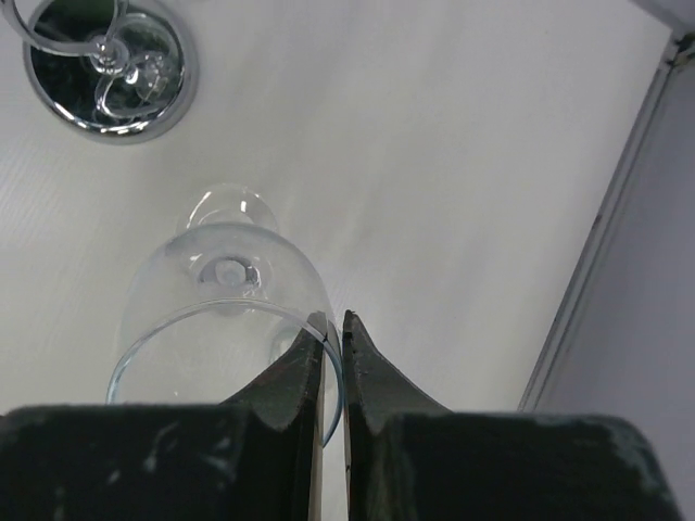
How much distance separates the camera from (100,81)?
1.268 feet

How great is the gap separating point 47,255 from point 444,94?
17.04 inches

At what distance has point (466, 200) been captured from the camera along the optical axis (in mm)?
474

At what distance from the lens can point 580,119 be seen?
1.648 feet

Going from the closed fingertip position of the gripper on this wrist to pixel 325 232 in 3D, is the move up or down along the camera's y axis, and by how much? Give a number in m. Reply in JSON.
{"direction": "up", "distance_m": 0.053}

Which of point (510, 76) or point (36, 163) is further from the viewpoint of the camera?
point (510, 76)

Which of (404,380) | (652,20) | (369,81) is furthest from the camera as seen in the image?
(652,20)

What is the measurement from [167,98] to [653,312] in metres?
0.548

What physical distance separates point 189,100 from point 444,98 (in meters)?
0.268

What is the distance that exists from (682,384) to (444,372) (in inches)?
8.73

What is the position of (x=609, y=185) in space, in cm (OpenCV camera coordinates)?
(32.1, -9.7, 51.6)

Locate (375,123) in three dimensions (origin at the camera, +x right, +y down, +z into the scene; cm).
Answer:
(3.0, -15.0, 45.2)

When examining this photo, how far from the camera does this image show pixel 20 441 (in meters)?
0.032

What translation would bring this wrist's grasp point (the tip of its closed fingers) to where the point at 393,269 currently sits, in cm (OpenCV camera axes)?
(5.3, -1.4, 30.9)

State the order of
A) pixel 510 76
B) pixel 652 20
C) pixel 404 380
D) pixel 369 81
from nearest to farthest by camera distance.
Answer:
pixel 404 380, pixel 369 81, pixel 510 76, pixel 652 20

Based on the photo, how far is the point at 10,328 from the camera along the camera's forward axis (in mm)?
385

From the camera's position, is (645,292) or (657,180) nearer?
(645,292)

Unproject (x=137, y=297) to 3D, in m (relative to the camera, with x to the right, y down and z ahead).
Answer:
(-0.197, 0.032, 0.397)

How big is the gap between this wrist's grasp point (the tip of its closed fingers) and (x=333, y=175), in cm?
31.6

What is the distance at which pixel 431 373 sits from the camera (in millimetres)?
467

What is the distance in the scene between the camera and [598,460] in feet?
0.102

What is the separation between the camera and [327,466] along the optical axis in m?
0.082

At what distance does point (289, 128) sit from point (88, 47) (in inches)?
7.26

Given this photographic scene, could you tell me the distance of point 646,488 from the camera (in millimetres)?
31

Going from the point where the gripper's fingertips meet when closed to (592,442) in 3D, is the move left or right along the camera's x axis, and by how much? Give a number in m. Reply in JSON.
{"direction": "right", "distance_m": 0.022}

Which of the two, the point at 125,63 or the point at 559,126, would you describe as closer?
the point at 125,63

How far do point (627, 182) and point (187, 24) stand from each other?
0.540 metres
